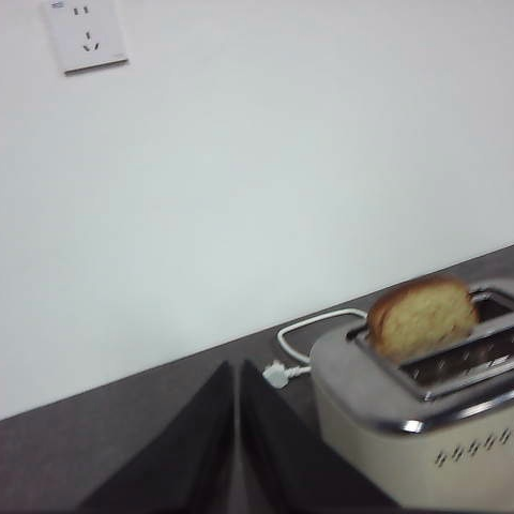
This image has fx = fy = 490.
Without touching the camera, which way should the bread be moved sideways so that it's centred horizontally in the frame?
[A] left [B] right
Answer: A
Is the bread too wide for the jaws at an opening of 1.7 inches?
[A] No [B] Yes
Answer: B
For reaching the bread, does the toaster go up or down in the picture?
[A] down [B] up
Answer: B
